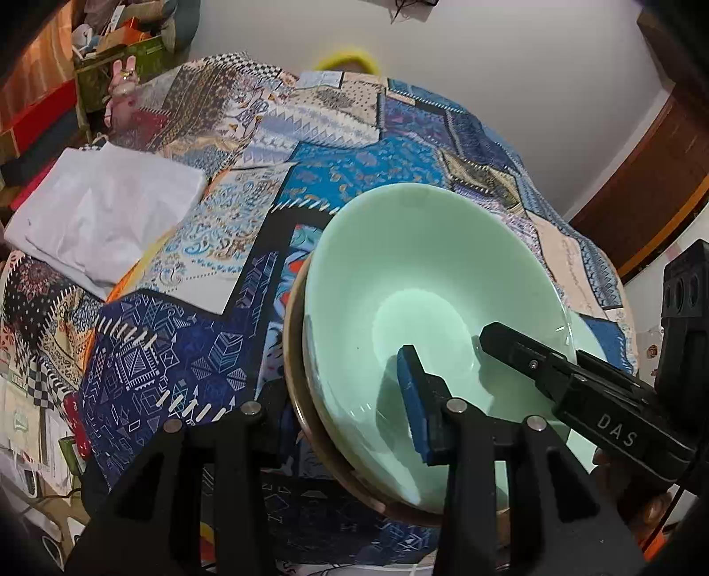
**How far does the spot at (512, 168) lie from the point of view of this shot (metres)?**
Around 0.575 m.

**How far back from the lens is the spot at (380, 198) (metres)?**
Approximately 0.119 m.

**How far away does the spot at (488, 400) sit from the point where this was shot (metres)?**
The spot at (488, 400) sits about 0.134 m away.

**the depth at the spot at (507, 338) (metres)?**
I'd estimate 0.129 m.

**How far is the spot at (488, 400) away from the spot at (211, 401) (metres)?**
They're about 0.163 m apart.

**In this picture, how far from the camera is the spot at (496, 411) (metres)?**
0.129 m, roughly.

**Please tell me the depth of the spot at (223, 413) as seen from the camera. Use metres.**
Close to 0.133 m.

